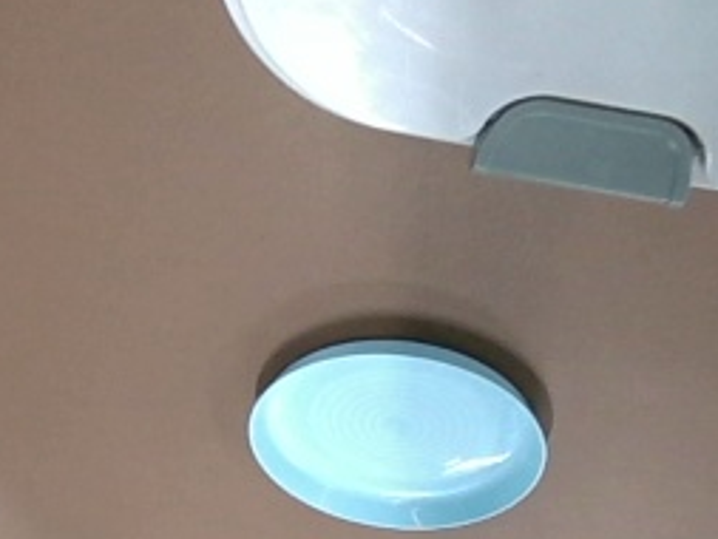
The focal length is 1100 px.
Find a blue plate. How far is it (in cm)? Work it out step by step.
Position in the image: (384, 432)
Edges: (251, 435), (543, 435)
Apparent size = 543 - 251 = 292 px
Physical size ~ 18.3 cm
Distance from the camera = focal length * physical size / apparent size = 1100 * 18.3 / 292 = 68.9 cm
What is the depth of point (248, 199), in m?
0.570
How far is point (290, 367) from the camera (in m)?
0.661
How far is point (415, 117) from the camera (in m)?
0.328
